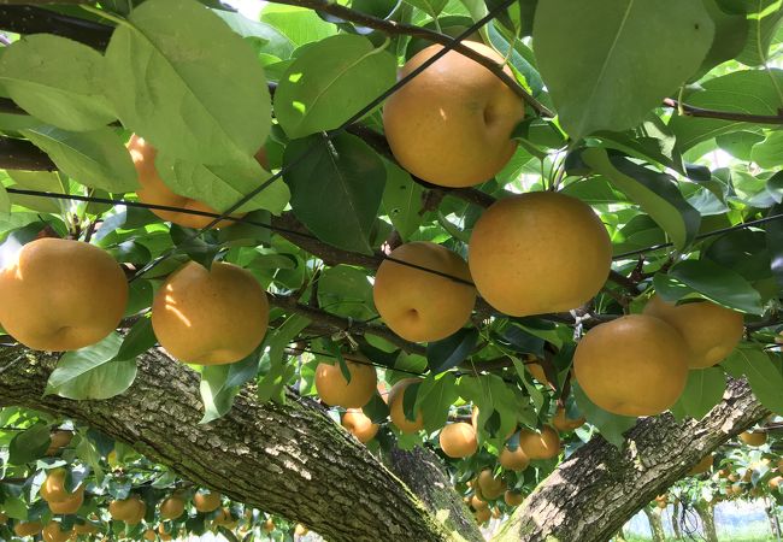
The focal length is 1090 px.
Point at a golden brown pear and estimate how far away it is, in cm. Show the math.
Location: (539, 254)
Edge pixels: (467, 260), (611, 247)
Apparent span = √((611 − 467)² + (260 − 247)²) = 145 px
Actual span ≈ 9.4 cm
Distance from the camera = focal length × actual span ÷ apparent span = 1090 × 9.4 ÷ 145 = 70.7 cm
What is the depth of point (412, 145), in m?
0.669
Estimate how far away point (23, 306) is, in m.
0.756
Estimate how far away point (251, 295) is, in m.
0.838
